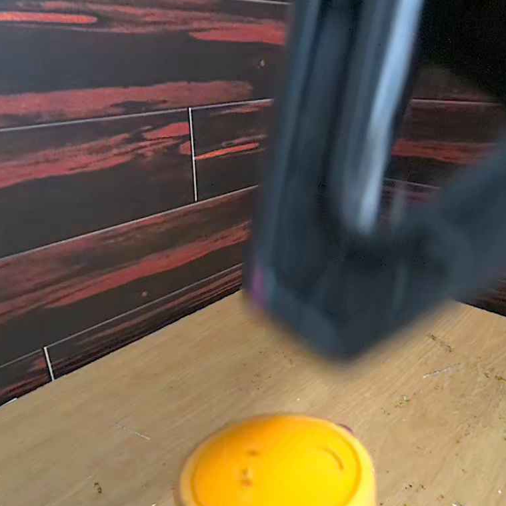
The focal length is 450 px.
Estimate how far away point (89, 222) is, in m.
0.499
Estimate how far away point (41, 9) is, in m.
0.400
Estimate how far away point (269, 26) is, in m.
0.603
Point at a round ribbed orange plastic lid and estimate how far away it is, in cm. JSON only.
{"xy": [279, 472], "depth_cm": 7.1}
